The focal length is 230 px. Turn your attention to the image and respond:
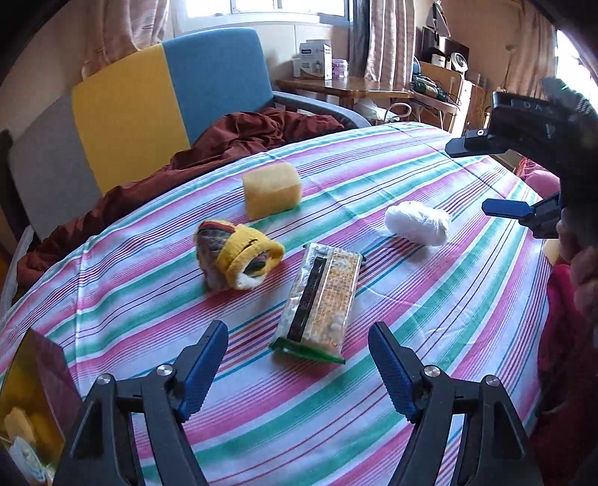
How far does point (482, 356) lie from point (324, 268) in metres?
0.168

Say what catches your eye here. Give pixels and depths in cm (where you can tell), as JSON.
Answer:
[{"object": "box", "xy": [33, 392]}, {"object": "bed", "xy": [429, 299], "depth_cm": 18.3}]

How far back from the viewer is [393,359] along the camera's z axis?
0.082 metres

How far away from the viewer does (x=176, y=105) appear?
0.564 meters

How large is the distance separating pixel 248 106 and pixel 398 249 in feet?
2.636

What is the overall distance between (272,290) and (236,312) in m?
0.037

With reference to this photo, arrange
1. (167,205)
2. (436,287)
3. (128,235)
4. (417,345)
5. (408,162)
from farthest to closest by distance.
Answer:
(408,162)
(167,205)
(128,235)
(436,287)
(417,345)

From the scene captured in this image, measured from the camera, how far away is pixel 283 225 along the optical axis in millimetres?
248

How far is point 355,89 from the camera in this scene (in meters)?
0.687

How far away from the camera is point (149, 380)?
0.205 ft

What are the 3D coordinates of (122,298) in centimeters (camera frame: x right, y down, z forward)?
(-18.5, 3.9, 18.8)

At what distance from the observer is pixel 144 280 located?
7.99 inches

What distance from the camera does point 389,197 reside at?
0.908 ft

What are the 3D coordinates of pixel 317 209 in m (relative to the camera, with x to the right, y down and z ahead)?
(0.023, -0.060, 0.262)

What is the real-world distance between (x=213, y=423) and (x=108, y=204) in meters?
0.349

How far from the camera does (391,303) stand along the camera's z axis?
0.603 feet

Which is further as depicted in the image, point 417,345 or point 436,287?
point 436,287

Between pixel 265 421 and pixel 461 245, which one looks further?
pixel 461 245
